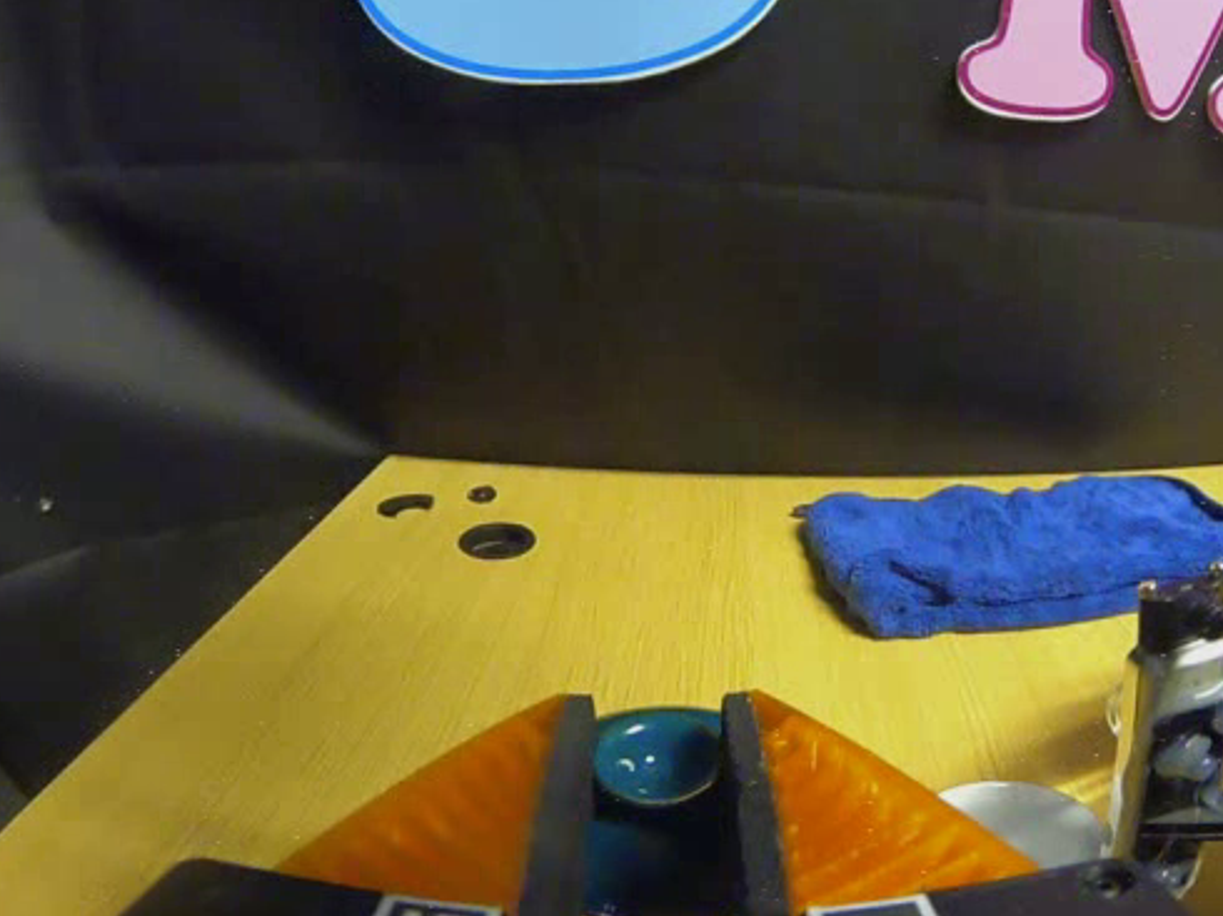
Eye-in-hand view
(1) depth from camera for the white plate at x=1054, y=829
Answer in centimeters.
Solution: That's 23.4 cm.
